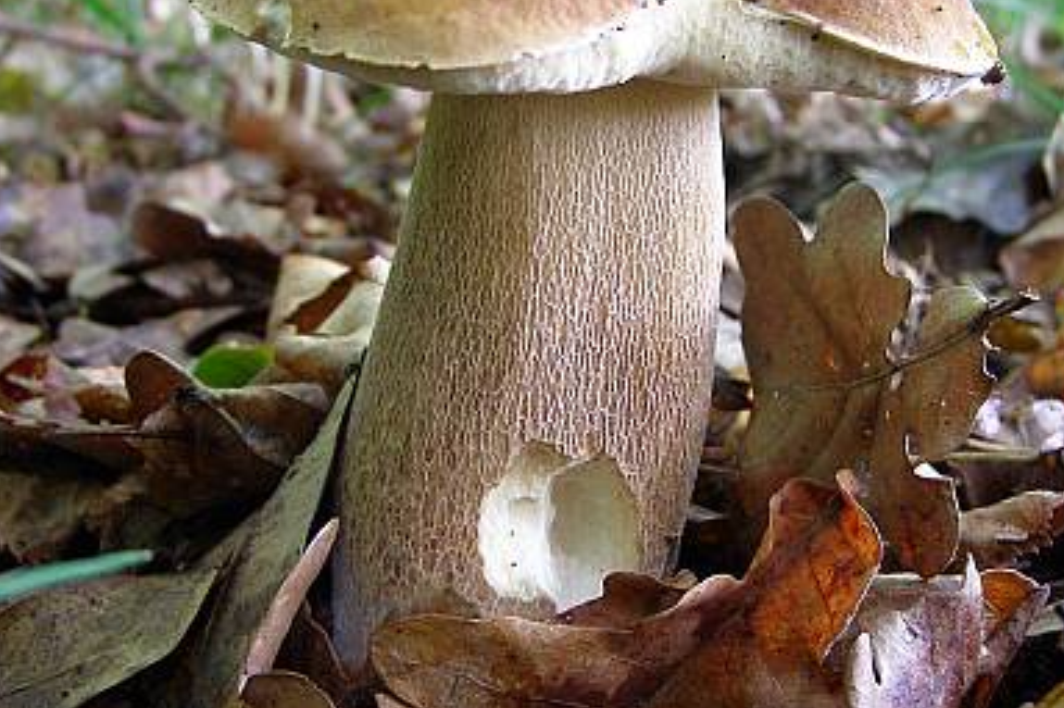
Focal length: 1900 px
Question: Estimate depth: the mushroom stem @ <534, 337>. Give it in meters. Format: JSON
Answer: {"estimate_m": 0.330}

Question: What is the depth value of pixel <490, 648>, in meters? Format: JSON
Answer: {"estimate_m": 0.298}

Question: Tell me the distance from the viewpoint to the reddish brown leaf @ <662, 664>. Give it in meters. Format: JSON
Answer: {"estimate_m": 0.298}

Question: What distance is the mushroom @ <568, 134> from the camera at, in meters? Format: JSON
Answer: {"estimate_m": 0.322}

